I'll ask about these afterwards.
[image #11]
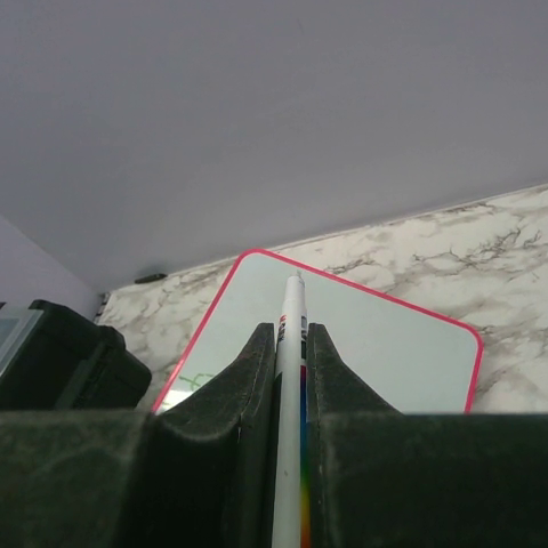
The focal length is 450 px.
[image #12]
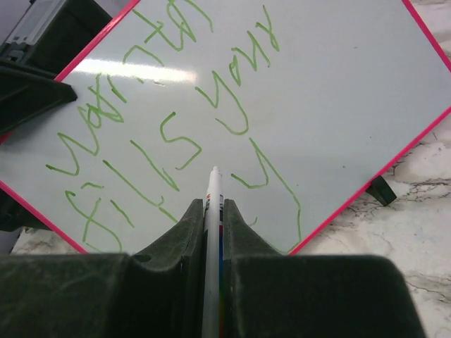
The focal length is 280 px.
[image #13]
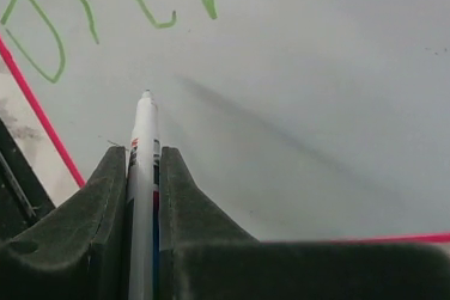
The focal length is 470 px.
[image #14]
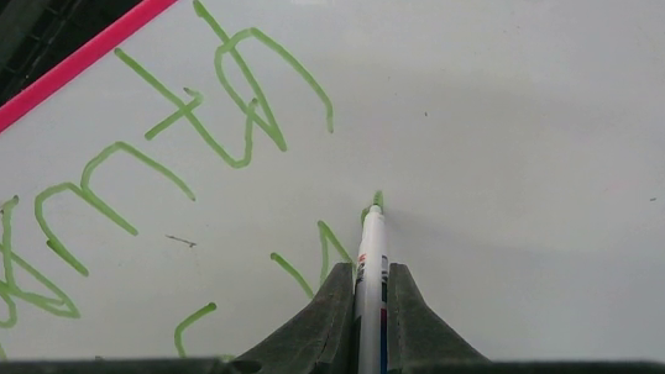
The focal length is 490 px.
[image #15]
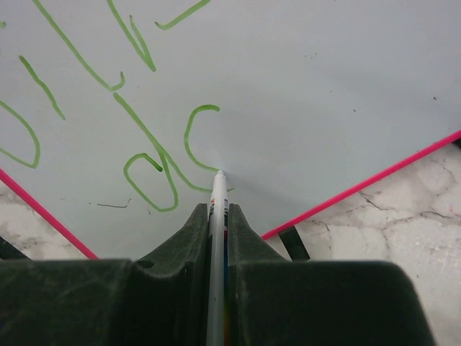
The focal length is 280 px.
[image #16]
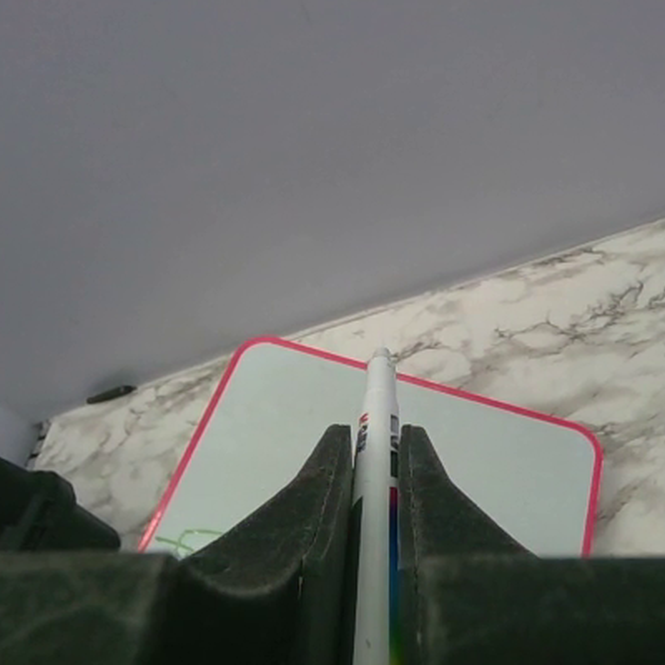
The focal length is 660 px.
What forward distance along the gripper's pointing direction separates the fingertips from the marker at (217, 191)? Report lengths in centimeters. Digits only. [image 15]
1.6
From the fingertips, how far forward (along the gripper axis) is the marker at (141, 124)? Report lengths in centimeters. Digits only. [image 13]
1.6
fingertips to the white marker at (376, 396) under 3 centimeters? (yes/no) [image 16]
Yes
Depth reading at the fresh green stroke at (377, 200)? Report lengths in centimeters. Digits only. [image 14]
18.4
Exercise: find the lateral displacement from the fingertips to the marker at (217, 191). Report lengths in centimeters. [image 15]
left: 0.2
